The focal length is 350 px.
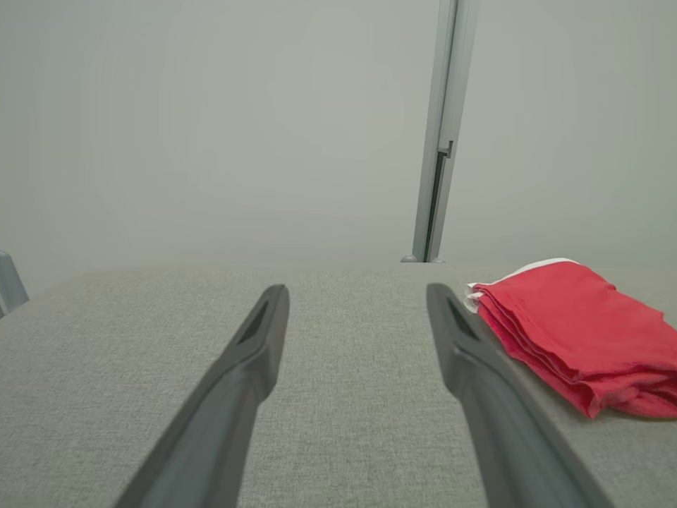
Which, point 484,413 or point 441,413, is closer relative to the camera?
point 484,413

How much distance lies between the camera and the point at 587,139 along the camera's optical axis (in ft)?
2.230

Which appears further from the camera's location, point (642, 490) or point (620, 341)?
point (620, 341)

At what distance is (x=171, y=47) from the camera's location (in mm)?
648

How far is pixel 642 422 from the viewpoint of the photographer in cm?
22.2

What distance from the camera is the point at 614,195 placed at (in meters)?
0.723

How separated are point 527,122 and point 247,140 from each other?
563mm

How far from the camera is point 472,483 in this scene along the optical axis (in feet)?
0.621

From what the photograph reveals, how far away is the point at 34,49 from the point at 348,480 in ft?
2.838

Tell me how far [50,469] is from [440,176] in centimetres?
72.8

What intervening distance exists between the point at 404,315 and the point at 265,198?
1.652 ft

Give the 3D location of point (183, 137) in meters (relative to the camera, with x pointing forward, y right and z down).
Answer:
(0.713, -0.304, -0.228)

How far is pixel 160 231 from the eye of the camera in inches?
31.28

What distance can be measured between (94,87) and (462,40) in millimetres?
685

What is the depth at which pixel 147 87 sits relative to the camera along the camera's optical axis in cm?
67.3

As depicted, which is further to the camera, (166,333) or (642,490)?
(166,333)

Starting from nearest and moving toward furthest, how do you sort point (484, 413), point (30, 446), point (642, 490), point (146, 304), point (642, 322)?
point (484, 413) < point (642, 490) < point (30, 446) < point (642, 322) < point (146, 304)

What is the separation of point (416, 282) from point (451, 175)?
39.4 cm

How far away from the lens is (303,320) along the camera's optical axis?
1.126 feet

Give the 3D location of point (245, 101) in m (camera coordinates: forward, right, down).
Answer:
(0.685, -0.177, -0.289)

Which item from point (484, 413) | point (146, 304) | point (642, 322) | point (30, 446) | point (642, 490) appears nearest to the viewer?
point (484, 413)

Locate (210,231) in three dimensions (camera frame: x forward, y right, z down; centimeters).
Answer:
(79.5, -28.3, -5.0)

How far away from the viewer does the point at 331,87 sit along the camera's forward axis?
26.52 inches
